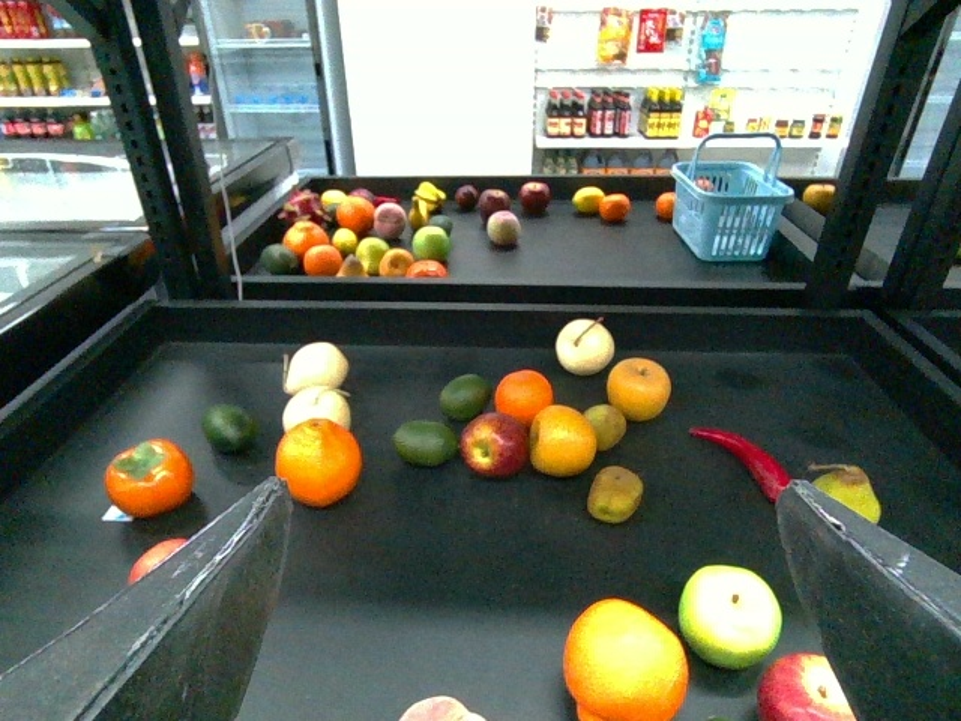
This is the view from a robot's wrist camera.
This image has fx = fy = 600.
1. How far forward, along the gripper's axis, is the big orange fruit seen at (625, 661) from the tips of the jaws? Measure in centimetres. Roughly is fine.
20 cm
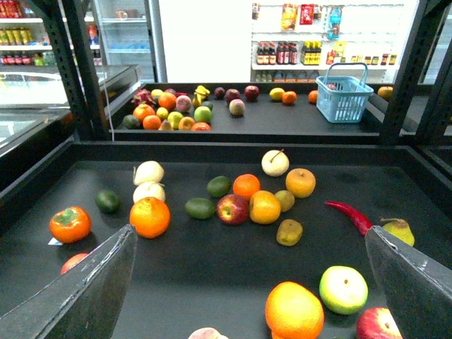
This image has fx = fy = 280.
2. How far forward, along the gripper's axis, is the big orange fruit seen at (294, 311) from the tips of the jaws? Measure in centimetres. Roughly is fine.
20 cm
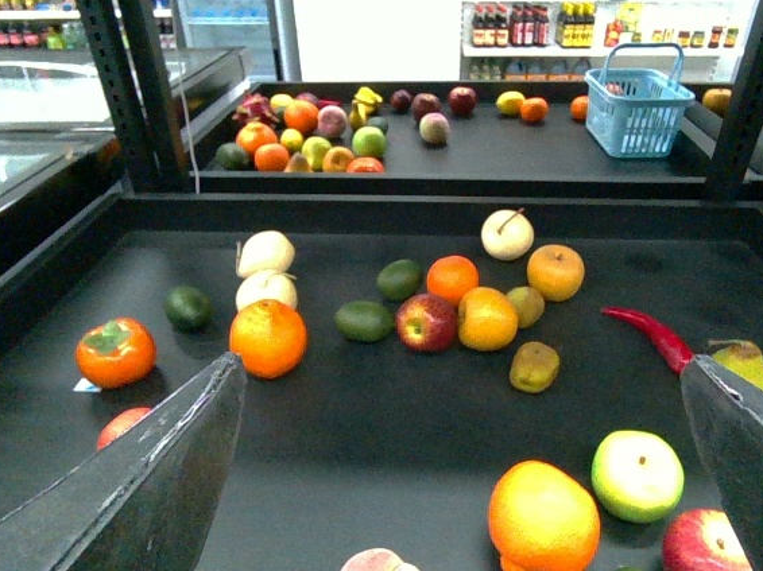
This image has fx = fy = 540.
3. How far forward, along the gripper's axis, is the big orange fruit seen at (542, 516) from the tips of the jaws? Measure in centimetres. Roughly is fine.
20 cm
